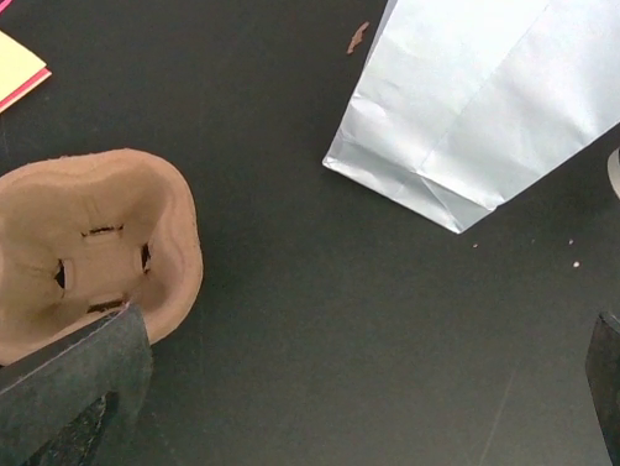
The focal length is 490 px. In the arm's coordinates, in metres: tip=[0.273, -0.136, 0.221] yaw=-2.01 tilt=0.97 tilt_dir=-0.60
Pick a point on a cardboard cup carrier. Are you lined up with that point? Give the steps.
Cardboard cup carrier: pixel (83, 246)
Spot straight below the gripper: (292, 404)
Offset right in the picture ~ -0.126 m
Offset up in the picture ~ 0.077 m
Picture right, in the arm's axes = (cos(yaw), sin(yaw)) = (cos(-2.01), sin(-2.01)) = (-0.425, -0.905)
Picture up, in the arm's axes = (-sin(yaw), cos(yaw)) = (0.905, -0.425)
Move = offset right * picture right + offset up * picture up = -0.126 * (-0.425, -0.905) + 0.077 * (0.905, -0.425) = (0.123, 0.081) m
Goal = tip + move = (0.273, -0.136) + (0.123, 0.081) = (0.396, -0.055) m
Distance to move = sqrt(0.123**2 + 0.081**2) = 0.147 m
Lined up (within 0.02 m)? 0.147 >= 0.02, so no
